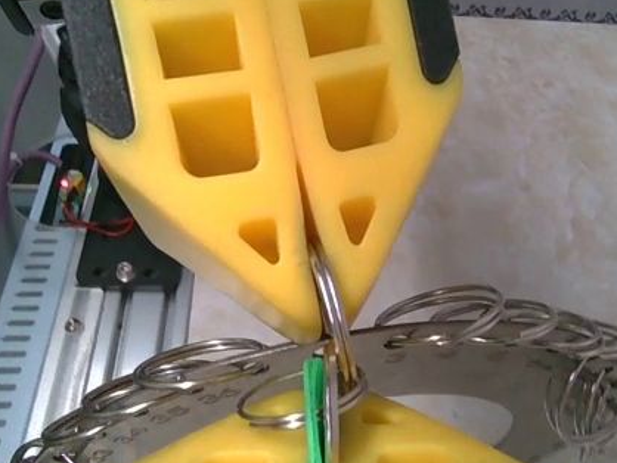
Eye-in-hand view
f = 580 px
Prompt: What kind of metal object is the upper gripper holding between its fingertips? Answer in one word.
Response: Ring

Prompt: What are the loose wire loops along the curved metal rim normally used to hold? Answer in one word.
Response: Keys

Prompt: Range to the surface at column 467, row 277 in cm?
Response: 43.7

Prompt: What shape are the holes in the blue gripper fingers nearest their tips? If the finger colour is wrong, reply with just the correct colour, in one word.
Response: Yellow

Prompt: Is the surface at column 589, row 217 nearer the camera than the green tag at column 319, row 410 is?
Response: no

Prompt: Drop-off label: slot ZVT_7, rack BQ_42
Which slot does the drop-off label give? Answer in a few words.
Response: Slot ZVT_7

